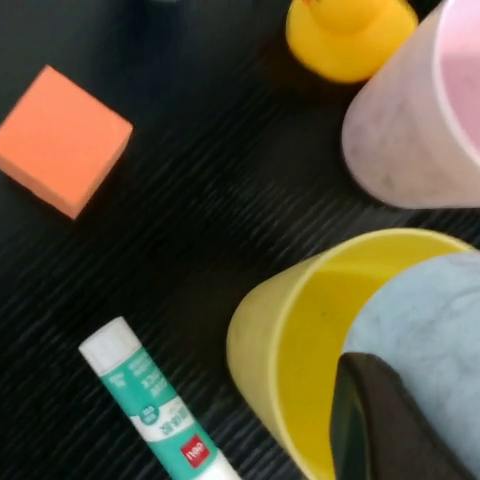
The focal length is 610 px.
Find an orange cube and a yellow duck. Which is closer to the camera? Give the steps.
Orange cube: at (61, 140), depth ~ 22.8 cm
Yellow duck: at (343, 39), depth ~ 26.3 cm
Comparison: 22.8 < 26.3
Closer to the camera: orange cube
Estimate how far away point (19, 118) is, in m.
0.227
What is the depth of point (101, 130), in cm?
23.1
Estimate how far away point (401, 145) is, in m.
0.229
